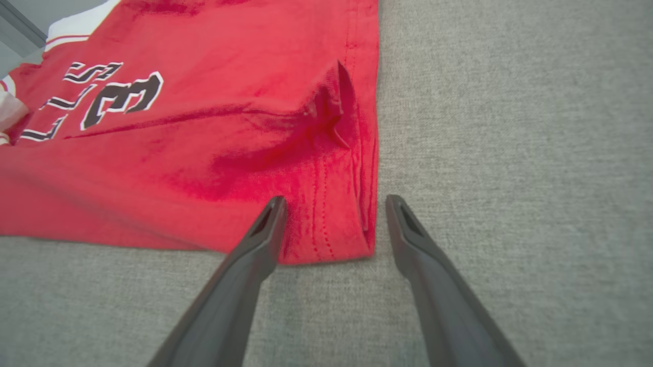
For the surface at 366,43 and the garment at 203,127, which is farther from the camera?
the surface at 366,43
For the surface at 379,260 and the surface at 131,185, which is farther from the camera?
the surface at 131,185
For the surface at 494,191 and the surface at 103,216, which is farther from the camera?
the surface at 103,216
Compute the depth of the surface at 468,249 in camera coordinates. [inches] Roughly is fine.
4 in
